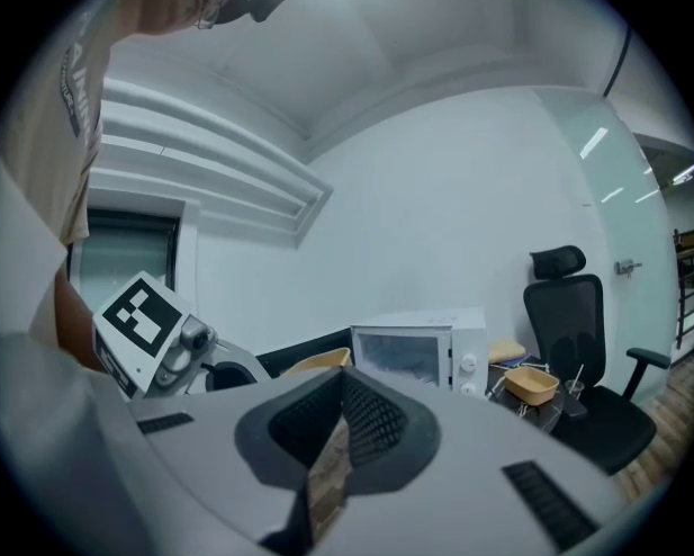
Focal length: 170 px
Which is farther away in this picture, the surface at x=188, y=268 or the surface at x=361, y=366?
the surface at x=188, y=268

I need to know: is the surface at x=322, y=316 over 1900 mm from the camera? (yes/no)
no

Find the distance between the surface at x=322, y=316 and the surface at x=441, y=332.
~1140 mm

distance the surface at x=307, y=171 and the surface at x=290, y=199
~429 mm

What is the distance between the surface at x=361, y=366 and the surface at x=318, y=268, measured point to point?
~1011 mm

